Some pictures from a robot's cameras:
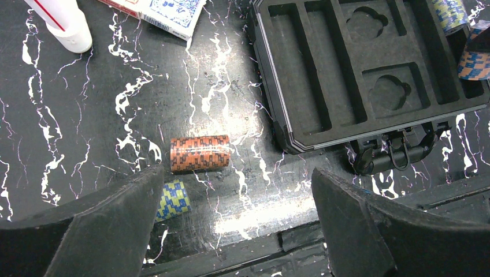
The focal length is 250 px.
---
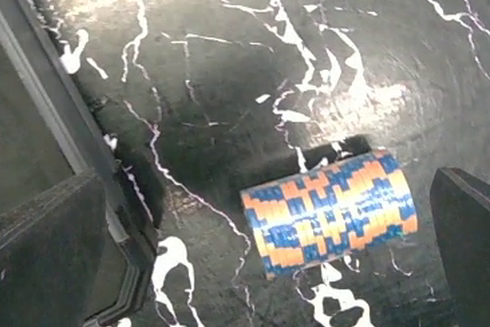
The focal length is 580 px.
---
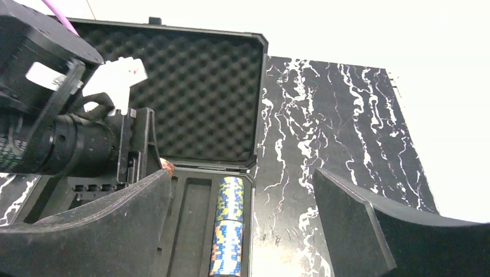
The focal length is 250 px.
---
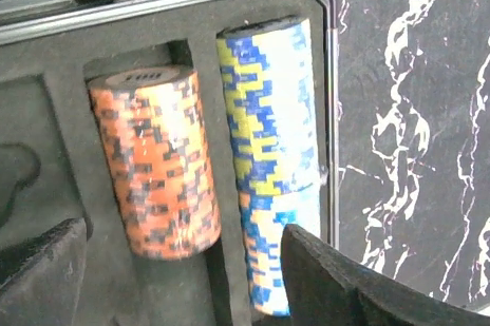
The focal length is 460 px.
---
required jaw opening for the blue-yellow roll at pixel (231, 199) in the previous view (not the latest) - 1.5 in
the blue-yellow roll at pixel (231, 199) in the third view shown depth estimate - 14.2 in
